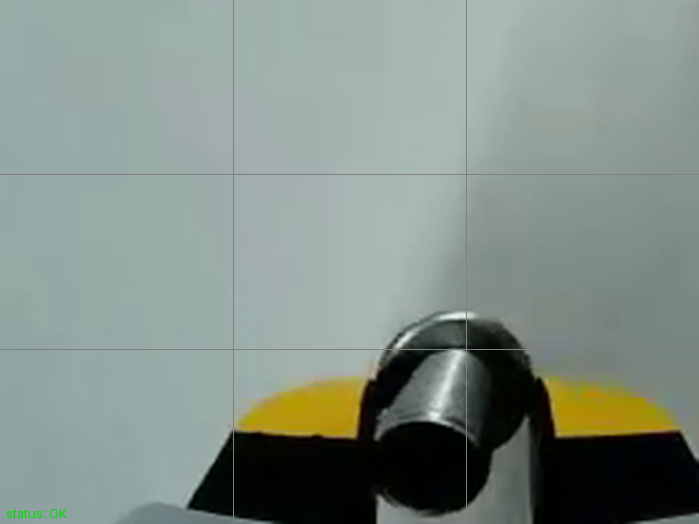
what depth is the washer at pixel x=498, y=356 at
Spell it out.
Thirteen centimetres.
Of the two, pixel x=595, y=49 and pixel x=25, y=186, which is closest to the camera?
Pixel x=595, y=49.
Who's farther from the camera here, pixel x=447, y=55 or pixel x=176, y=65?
Pixel x=176, y=65.
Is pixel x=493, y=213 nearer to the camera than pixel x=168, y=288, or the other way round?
Pixel x=493, y=213.
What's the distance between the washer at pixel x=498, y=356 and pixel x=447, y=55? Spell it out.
Eight centimetres.
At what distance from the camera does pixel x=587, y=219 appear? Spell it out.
Fourteen centimetres.
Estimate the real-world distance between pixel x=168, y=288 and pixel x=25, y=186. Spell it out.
Eight centimetres.
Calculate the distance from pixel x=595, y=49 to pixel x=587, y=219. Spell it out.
Five centimetres.
